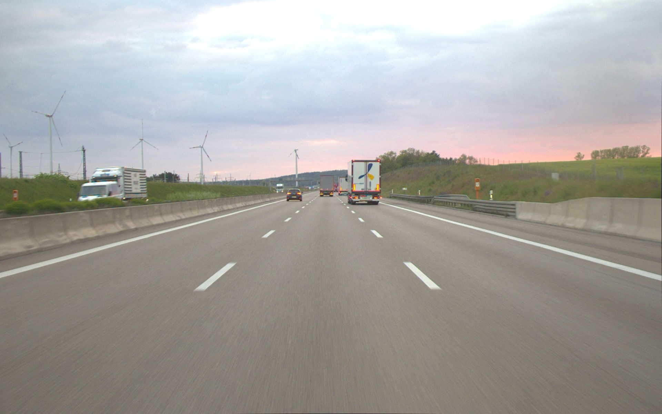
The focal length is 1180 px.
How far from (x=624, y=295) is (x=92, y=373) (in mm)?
9089

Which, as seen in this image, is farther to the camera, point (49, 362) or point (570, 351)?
point (570, 351)

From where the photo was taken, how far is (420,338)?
38.0 ft

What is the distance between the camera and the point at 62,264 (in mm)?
22016

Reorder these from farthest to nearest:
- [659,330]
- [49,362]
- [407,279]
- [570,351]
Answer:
1. [407,279]
2. [659,330]
3. [570,351]
4. [49,362]

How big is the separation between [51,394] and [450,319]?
230 inches

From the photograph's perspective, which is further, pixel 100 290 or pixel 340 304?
pixel 100 290

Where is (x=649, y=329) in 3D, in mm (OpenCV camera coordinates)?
(3374, 1328, 12423)

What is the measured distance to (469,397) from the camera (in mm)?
8443

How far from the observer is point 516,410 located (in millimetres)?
7907

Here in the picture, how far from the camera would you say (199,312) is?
13.8 metres

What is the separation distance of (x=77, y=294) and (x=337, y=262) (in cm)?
797

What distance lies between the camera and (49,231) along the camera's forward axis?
2784cm

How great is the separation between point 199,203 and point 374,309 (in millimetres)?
44617

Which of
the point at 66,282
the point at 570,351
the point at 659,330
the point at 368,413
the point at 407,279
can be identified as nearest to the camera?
the point at 368,413

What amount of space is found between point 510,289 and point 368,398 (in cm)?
906

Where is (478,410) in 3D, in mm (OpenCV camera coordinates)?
(1002, 1373, 7885)

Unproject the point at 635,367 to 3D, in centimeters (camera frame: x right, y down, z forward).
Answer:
(254, 136, 981)

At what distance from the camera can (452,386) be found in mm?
8792

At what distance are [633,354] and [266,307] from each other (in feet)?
17.2

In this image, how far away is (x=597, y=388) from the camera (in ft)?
28.7

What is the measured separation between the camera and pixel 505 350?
35.3ft

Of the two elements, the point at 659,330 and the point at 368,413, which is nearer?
the point at 368,413
